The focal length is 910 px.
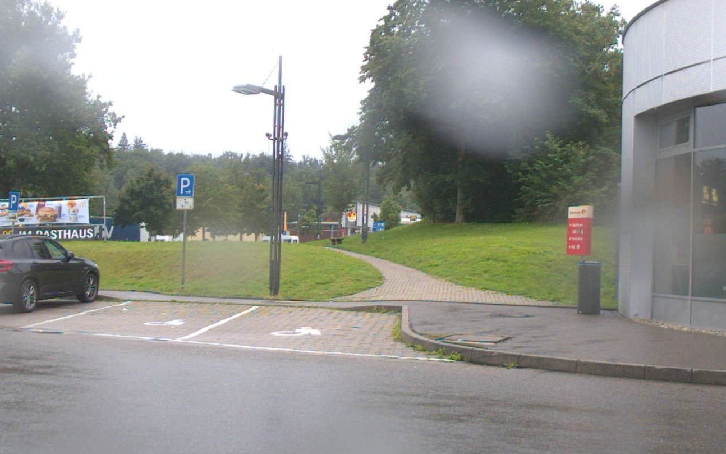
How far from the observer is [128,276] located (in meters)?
29.0

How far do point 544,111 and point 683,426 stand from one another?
129 ft

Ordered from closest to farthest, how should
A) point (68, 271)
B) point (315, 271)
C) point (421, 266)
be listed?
point (68, 271)
point (315, 271)
point (421, 266)

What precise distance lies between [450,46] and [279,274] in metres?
19.8

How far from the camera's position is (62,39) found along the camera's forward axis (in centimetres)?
5093

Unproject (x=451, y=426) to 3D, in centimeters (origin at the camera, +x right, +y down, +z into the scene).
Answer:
(73, 157, 748)

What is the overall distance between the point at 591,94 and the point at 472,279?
66.4 ft

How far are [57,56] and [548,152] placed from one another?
92.9 ft

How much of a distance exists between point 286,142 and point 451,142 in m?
24.5

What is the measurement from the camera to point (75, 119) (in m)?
53.1

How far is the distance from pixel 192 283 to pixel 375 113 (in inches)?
754

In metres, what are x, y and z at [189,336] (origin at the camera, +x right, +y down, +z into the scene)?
(-2.93, 1.76, 15.21)

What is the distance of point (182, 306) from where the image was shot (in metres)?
21.0

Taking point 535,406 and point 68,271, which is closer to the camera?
point 535,406

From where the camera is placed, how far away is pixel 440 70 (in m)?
41.1

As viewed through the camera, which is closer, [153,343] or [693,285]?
[153,343]

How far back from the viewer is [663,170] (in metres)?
17.0

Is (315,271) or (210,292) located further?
(315,271)

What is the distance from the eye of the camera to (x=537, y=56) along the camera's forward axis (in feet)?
136

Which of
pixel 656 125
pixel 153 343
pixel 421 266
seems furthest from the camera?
pixel 421 266

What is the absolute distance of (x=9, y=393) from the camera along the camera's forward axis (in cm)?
903

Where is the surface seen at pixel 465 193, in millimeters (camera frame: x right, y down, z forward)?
(5262, -1629, 46467)

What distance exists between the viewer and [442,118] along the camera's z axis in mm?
45568
